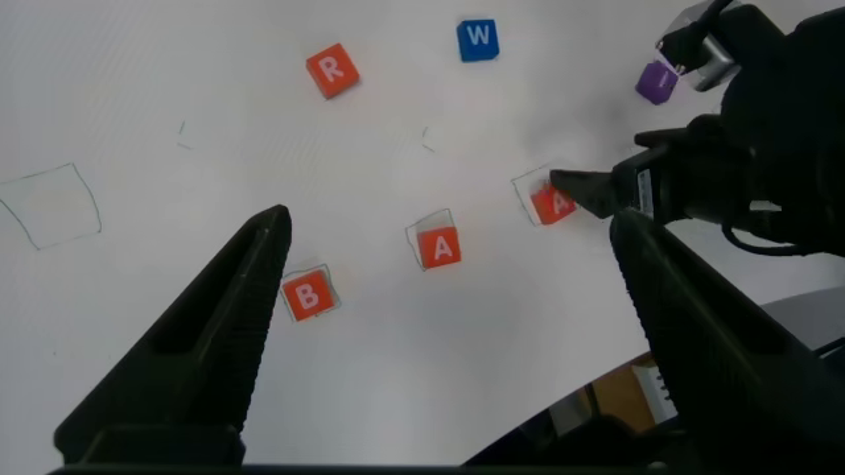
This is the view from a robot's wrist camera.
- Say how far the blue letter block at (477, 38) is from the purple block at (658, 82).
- About 188mm apart.
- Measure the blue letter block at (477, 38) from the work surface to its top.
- It's 17mm tall.
